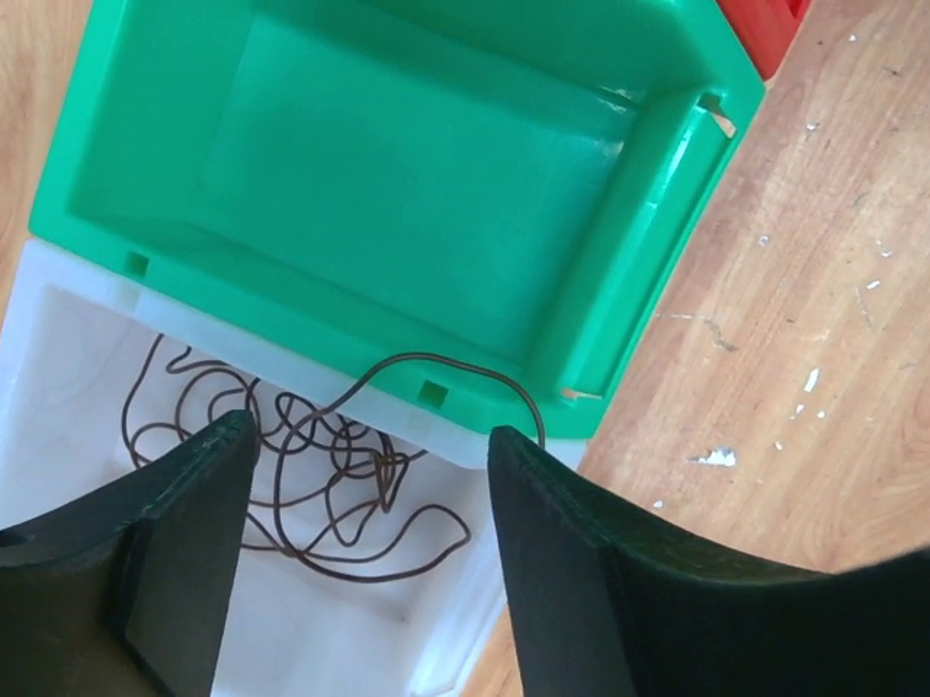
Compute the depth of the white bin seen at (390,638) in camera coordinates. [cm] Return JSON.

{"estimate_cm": 25.4}

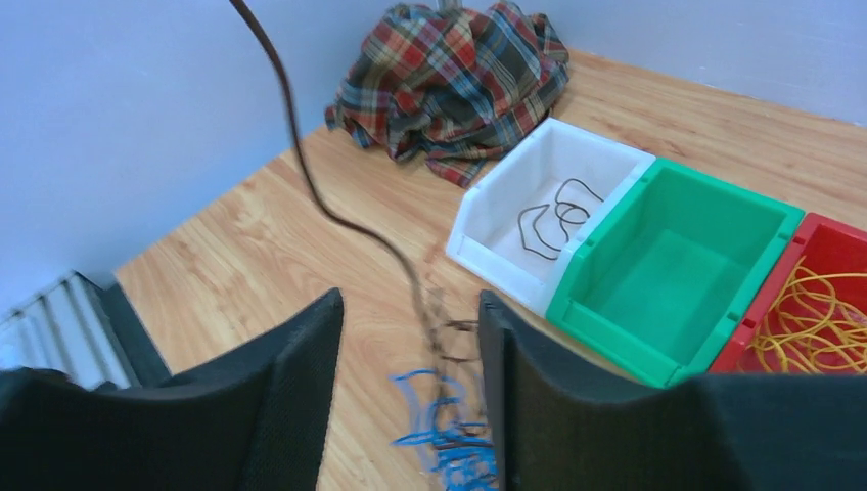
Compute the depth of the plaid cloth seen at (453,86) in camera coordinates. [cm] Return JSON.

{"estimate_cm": 54.1}

